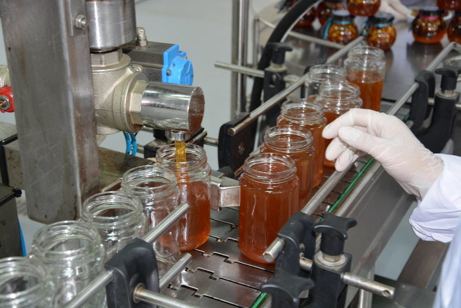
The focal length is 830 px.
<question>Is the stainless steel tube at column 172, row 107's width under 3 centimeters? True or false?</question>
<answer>False</answer>
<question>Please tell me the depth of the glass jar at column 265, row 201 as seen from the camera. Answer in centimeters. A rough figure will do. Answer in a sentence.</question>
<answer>The glass jar at column 265, row 201 appears at a camera distance of 107 centimeters.</answer>
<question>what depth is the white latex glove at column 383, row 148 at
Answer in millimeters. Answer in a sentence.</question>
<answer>Relative to the camera, the white latex glove at column 383, row 148 sits at a depth of 1133 millimeters.</answer>
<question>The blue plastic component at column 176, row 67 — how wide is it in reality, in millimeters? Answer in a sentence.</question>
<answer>The estimated width of the blue plastic component at column 176, row 67 is 43 millimeters.</answer>
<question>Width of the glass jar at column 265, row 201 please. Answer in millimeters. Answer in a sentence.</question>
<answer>The glass jar at column 265, row 201 is approximately 76 millimeters in width.</answer>
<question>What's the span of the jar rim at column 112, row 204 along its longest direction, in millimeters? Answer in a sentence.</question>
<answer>The longest side of the jar rim at column 112, row 204 is approximately 72 millimeters.</answer>
